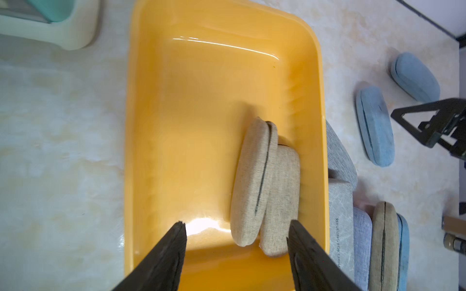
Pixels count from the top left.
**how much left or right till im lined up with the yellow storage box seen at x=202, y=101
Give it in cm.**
Left: 4.8 cm

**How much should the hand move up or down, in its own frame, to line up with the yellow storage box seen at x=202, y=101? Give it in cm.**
Up: 2.7 cm

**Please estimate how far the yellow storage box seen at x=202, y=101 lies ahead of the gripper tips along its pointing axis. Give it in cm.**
18.2 cm

